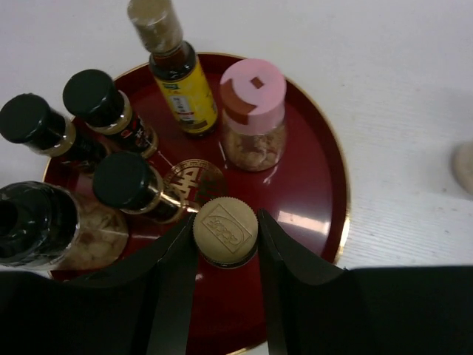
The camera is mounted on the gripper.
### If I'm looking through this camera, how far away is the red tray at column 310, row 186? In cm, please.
Around 29.1 cm

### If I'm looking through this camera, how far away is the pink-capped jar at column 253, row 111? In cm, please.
Around 19.9 cm

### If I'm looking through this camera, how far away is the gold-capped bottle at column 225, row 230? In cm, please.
Around 11.9 cm

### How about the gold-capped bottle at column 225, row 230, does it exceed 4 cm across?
No

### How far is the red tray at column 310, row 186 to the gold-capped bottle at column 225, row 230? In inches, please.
Around 7.5 in

